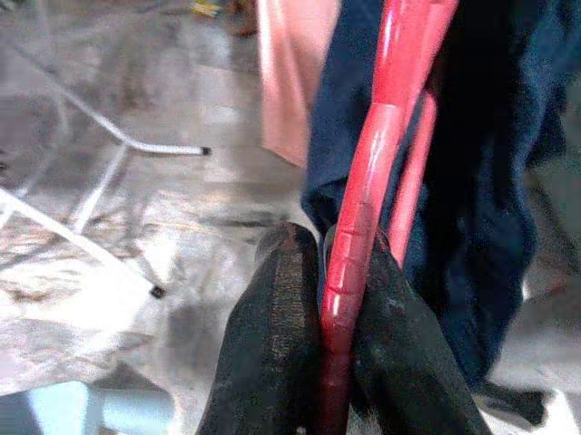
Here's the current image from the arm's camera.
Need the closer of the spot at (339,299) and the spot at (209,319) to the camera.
the spot at (339,299)
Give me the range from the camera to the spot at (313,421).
6.0 cm
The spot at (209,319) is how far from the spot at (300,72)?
59.7 cm
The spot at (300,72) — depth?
80.2 cm
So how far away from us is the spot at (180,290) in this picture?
90.3 cm
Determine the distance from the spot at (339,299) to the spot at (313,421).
2.1 cm
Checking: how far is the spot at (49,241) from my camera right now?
102.0 cm
